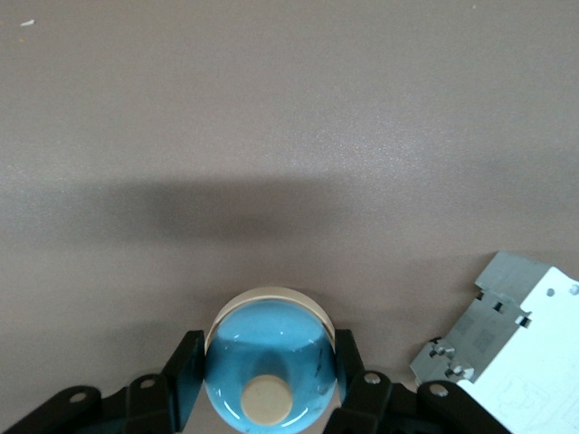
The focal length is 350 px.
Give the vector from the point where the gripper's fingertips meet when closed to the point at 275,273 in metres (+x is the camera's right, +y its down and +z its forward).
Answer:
(0.003, -0.033, 0.004)

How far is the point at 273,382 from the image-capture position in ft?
0.43

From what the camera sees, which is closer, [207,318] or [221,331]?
[221,331]

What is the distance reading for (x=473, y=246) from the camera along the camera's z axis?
166mm

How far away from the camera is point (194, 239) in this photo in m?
0.17

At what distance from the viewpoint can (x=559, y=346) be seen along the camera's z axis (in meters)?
0.14

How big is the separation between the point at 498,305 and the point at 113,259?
177 mm

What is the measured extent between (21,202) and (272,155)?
122 millimetres

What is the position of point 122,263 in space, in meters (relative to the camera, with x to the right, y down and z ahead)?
(-0.082, 0.022, 0.168)

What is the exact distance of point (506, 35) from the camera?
6.17 inches

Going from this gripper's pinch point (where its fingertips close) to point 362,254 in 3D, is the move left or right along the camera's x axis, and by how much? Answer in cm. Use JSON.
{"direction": "right", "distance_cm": 4.5}

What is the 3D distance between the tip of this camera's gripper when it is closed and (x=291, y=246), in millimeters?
48

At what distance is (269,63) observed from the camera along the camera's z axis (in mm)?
159

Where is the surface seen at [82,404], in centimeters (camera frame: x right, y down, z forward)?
(-6.1, 5.4, 10.1)

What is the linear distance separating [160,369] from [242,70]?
0.492 feet

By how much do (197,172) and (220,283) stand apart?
5.4 cm

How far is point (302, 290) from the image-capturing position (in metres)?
0.17

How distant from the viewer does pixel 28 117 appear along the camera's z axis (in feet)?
0.53

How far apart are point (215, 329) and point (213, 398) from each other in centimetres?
2.8

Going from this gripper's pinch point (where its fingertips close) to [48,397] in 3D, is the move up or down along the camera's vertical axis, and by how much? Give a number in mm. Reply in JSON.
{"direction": "down", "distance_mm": 30}

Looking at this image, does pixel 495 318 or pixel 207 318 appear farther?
pixel 207 318

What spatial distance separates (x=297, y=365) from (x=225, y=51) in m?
0.14

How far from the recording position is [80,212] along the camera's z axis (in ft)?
0.54

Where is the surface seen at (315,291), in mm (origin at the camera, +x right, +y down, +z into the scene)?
(11, 35, 169)
